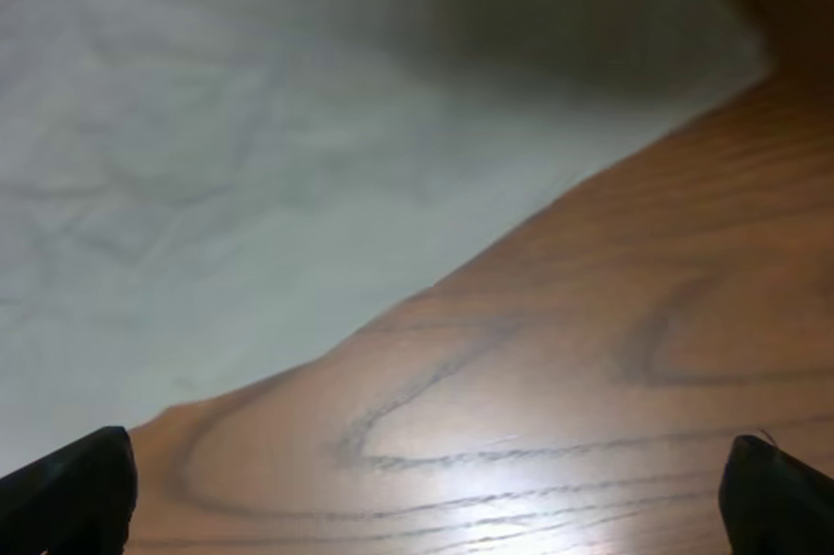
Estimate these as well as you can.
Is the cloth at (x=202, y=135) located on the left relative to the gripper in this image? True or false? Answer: True
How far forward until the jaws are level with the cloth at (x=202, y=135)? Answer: About 21.1 cm
